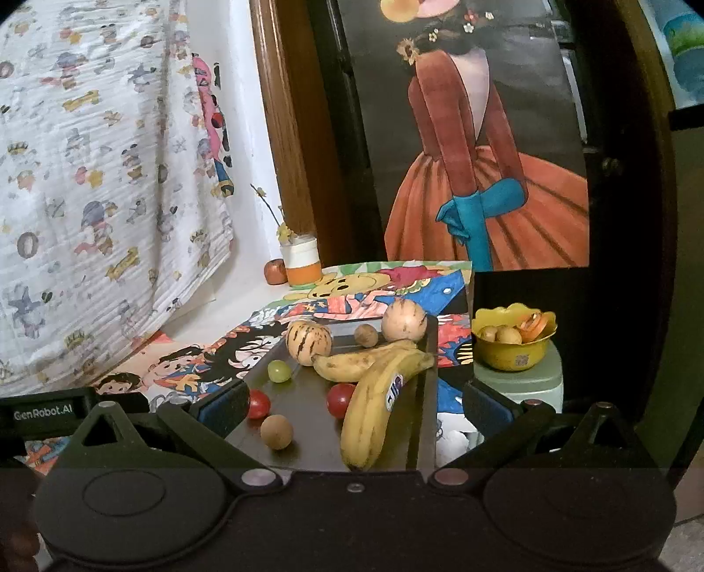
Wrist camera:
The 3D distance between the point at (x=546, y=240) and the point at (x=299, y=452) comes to 821 mm.
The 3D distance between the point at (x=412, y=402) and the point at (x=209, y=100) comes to 734 mm.
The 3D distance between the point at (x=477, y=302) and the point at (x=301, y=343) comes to 695 mm.
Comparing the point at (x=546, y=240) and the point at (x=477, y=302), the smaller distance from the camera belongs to the point at (x=546, y=240).
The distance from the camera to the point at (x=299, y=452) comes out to 236 mm.
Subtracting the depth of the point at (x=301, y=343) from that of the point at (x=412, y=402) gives -82 mm.
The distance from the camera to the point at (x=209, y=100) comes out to 586 mm.
